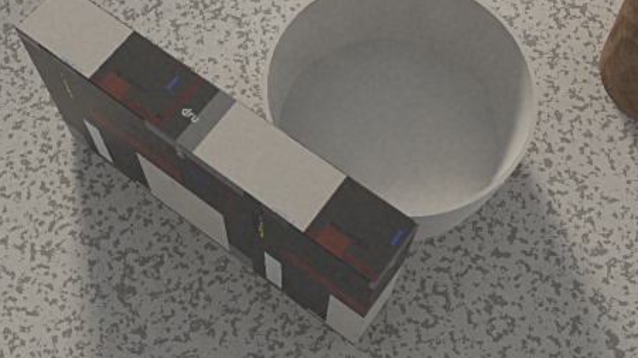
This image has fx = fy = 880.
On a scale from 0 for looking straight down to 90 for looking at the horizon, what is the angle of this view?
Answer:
22°
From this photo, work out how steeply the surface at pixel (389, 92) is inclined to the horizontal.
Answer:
0°
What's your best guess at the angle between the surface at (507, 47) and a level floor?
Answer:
87°
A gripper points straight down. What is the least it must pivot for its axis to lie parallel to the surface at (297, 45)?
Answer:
6°
